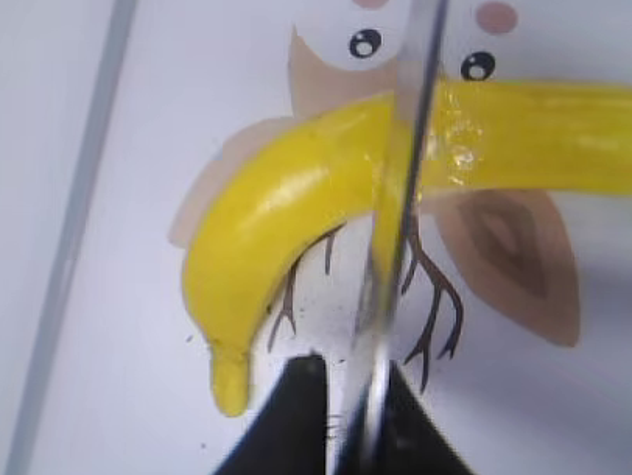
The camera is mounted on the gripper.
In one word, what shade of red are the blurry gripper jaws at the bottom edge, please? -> Black
Distance of the banana at (572, 142) from the lens? -> 8.5 inches.
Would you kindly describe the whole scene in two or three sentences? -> A curved yellow banana or banana-shaped object stretches from the left part of the view to the right edge, resting on a white surface. The surface has a cartoon animal drawn on it, with eyes, pink cheeks, brown ears and branching antlers. A thin, shiny strip runs up the middle of the view from the blurry dark jaws at the bottom, crossing in front of the yellow object.
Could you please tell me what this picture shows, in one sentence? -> A yellow banana or banana-shaped object lies on a white surface printed with a cartoon animal, with a thin, shiny blade-like strip in front of it.
